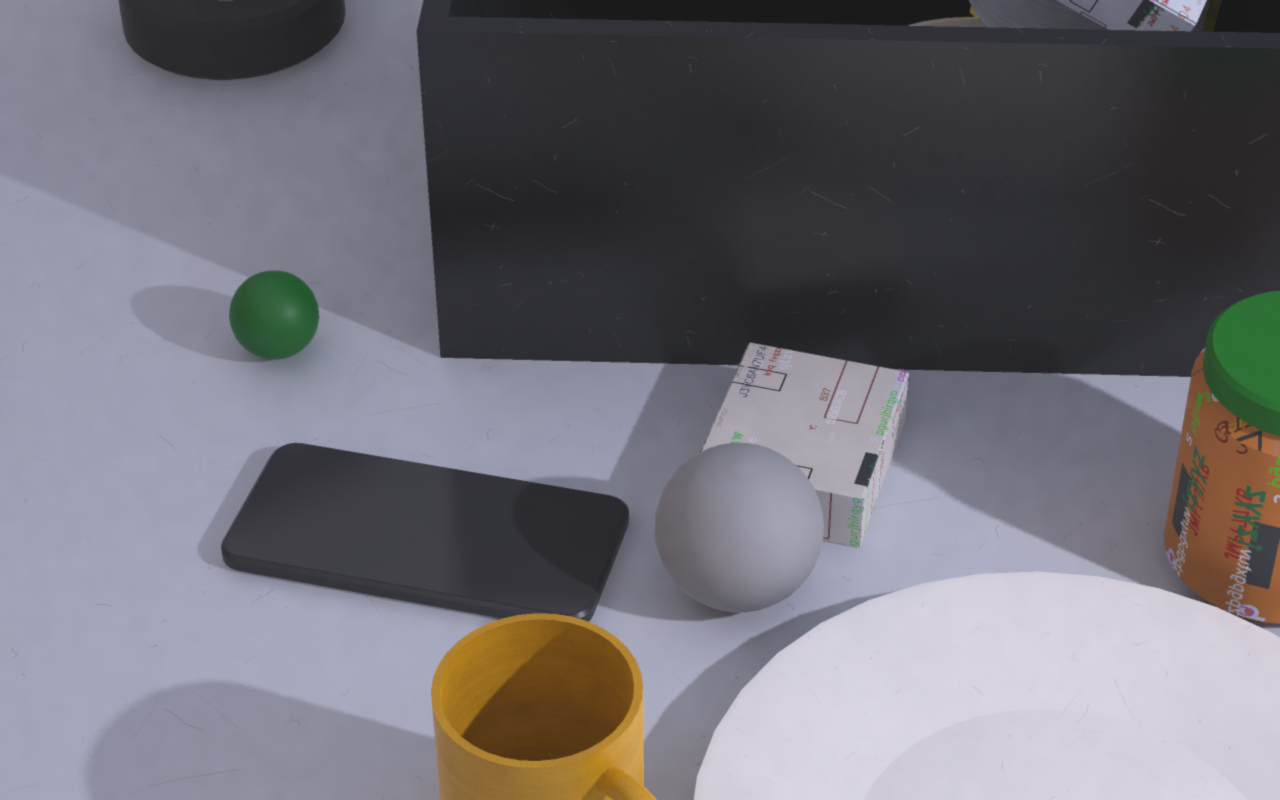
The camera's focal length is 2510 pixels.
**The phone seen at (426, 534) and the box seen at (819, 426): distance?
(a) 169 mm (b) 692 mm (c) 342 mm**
a

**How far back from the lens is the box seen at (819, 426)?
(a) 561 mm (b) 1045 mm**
b

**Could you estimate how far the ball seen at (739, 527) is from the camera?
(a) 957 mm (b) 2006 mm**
a

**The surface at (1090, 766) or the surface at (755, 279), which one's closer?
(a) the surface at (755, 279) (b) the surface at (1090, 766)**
b

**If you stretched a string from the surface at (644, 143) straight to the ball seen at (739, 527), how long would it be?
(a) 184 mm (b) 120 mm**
a

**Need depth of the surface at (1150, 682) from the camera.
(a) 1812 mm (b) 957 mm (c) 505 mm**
b

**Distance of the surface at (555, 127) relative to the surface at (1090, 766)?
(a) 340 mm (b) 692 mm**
a

